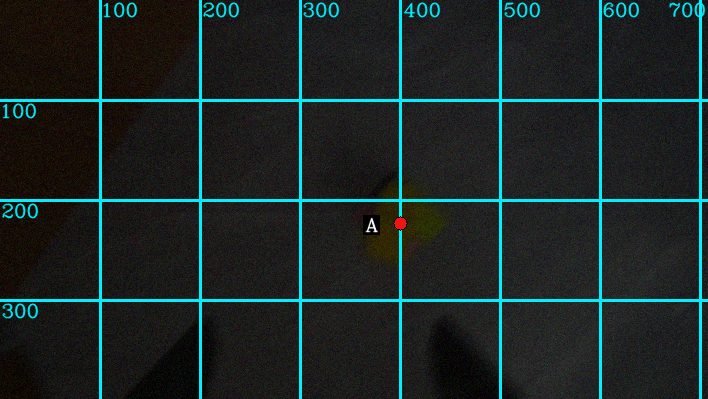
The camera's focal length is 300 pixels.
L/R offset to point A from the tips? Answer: 5.9 centimeters right, more or less.
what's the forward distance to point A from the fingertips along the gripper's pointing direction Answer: Point A: 11.4 centimeters.
